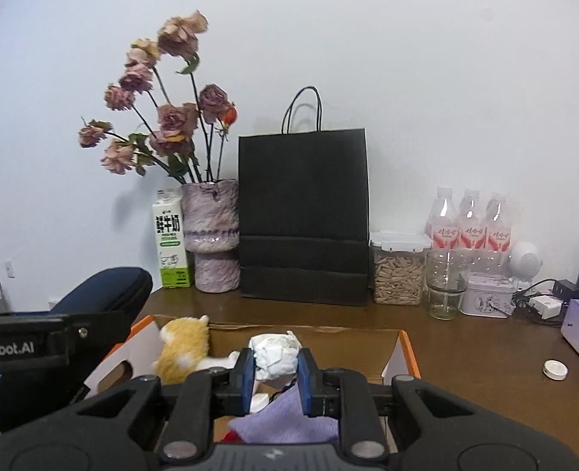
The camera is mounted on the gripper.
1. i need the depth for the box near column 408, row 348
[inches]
The box near column 408, row 348 sits about 11.7 in away.
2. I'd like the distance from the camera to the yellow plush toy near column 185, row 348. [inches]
12.9 in, roughly.
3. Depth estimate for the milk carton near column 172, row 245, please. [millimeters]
Around 709 mm.
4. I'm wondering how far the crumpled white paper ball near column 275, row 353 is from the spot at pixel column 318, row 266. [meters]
Close to 0.475 m.
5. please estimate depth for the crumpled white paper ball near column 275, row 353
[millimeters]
The depth is 133 mm.
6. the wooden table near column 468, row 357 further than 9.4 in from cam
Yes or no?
yes
